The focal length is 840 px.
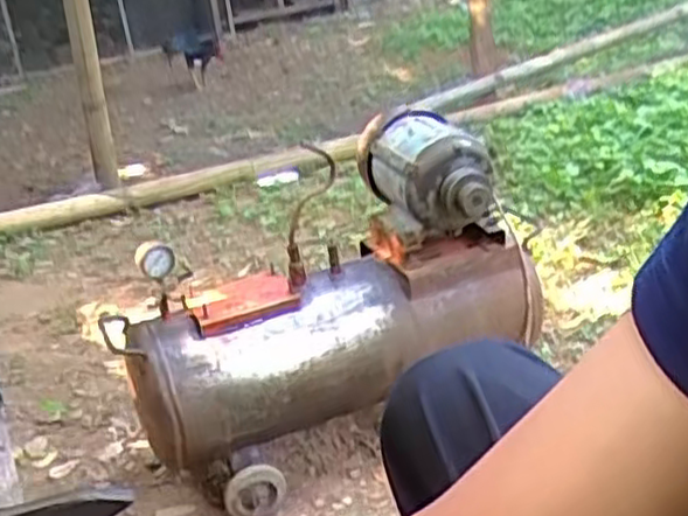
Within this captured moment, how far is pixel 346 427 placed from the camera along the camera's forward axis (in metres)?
1.492

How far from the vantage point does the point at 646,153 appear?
2140 millimetres

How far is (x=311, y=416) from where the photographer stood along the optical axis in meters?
1.317

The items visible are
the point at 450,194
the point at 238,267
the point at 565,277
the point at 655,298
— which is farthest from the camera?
the point at 238,267

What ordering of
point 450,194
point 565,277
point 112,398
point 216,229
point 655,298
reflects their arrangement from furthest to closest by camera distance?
point 216,229
point 565,277
point 112,398
point 450,194
point 655,298

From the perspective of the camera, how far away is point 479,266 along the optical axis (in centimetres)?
134.4

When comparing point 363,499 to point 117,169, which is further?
point 117,169

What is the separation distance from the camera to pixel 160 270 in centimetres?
119.1

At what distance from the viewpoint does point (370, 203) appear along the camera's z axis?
2.464m

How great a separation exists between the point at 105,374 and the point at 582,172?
128.6cm

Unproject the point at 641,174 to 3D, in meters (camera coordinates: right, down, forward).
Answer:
(0.717, -0.201, 2.061)

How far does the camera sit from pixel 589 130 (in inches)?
95.23

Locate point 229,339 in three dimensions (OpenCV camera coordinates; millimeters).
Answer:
(-172, 122, 1257)

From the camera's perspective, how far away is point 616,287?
5.893 ft

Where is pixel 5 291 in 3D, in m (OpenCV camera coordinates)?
(-0.873, 0.086, 2.141)

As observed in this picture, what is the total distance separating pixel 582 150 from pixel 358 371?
1.265 m

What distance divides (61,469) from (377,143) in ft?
2.590

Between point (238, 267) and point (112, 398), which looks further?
point (238, 267)

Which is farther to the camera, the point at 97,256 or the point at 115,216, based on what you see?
the point at 115,216

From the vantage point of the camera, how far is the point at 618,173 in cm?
210.8

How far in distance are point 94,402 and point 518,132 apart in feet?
5.173

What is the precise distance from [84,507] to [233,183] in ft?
6.795

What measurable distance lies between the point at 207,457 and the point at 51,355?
68.7 cm
